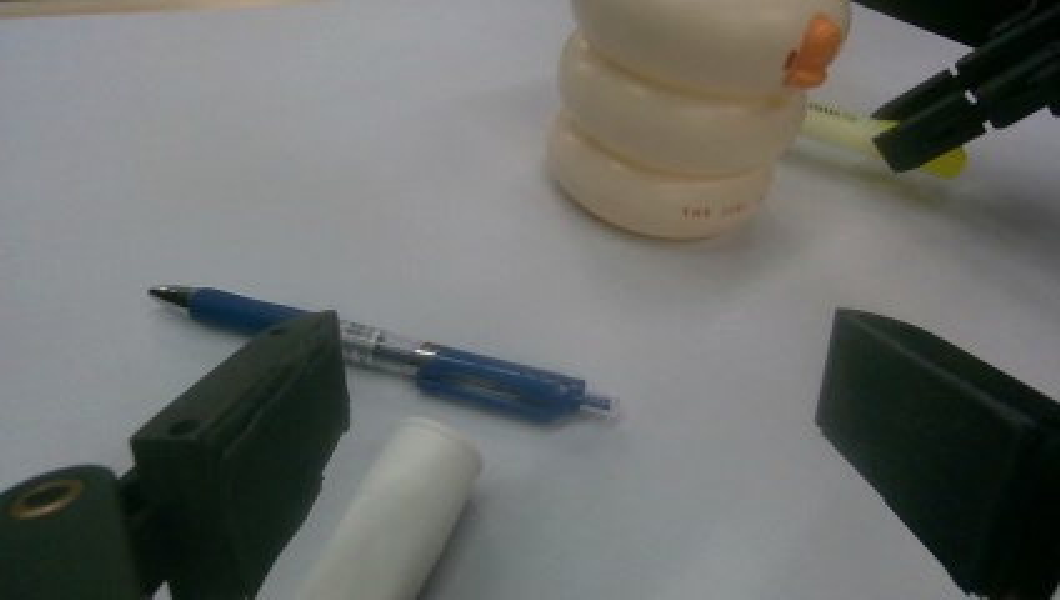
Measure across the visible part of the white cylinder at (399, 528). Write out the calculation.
Real span ~ 2.3 cm
Edge pixels: (352, 501), (440, 553)
Span in pixels = sqrt((440 - 352)**2 + (553 - 501)**2) = 102 px
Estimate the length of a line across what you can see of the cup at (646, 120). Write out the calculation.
Real span ~ 9.8 cm
Edge pixels: (556, 120), (803, 120)
Span in pixels = 803 - 556 = 247 px
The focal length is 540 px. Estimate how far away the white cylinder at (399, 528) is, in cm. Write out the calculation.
Distance = focal length * real span / span in pixels = 540 * 2.3 / 102 = 12.2 cm
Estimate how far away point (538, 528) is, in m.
0.142
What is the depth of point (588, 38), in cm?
19.6
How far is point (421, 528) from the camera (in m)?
0.119
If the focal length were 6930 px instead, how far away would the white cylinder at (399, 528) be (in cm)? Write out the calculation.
Distance = focal length * real span / span in pixels = 6930 * 2.3 / 102 = 156.3 cm
